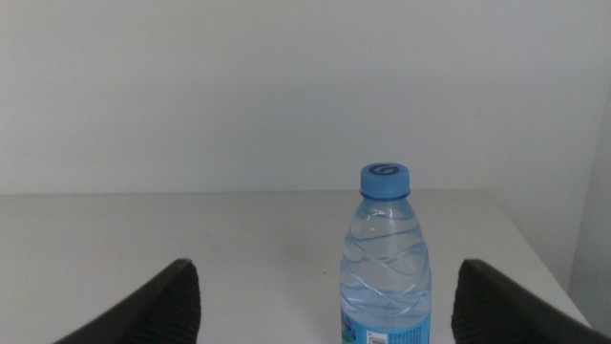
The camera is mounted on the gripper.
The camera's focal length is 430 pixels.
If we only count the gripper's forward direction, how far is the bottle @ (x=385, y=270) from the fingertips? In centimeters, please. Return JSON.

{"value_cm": 13.8}

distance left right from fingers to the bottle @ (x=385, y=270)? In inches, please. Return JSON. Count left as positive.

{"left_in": -1.7}

